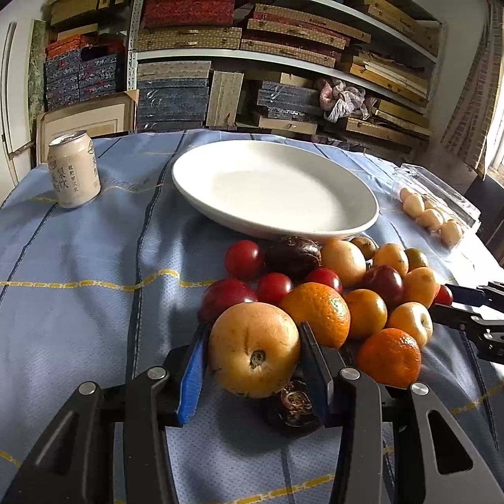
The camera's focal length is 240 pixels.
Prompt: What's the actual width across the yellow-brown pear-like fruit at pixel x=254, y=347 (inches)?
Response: 1.5 inches

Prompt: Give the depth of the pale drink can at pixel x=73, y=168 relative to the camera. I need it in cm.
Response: 20.3 centimeters

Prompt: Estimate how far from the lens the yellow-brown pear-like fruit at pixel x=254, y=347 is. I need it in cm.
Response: 9.6 centimeters

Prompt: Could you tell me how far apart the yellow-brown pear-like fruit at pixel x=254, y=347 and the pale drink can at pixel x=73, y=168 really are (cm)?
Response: 27.7 centimeters

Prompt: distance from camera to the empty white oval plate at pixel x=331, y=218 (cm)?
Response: 27.4 centimeters

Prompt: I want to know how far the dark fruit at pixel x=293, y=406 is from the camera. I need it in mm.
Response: 109 millimeters

